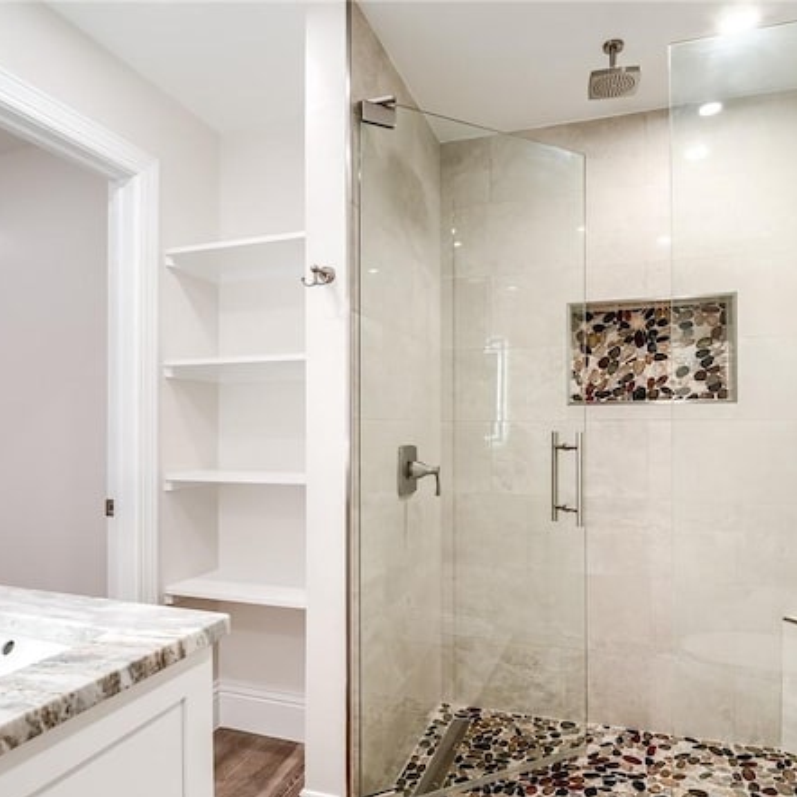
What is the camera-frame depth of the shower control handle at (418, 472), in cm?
186.3
